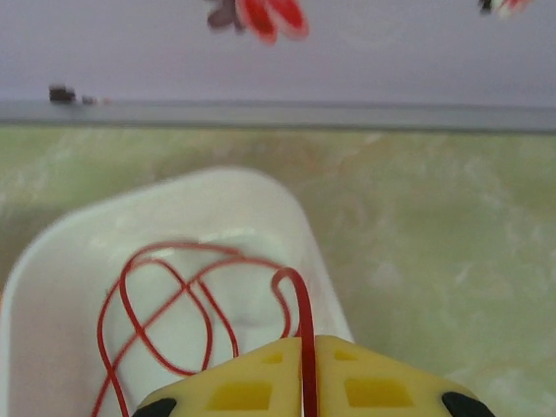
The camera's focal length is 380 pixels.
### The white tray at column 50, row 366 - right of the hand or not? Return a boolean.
false

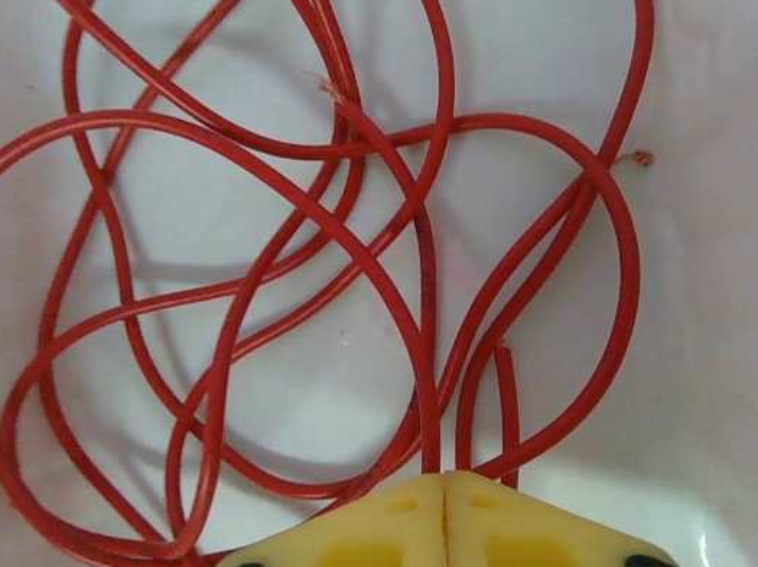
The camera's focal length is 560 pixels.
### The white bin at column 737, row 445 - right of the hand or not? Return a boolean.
true

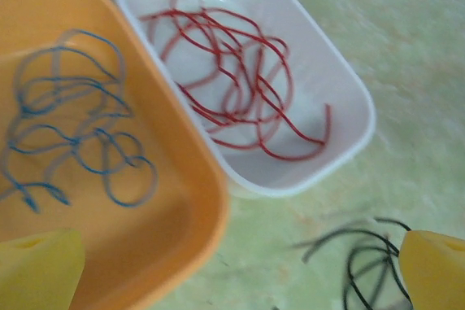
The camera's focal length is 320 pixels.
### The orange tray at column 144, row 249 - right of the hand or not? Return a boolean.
false

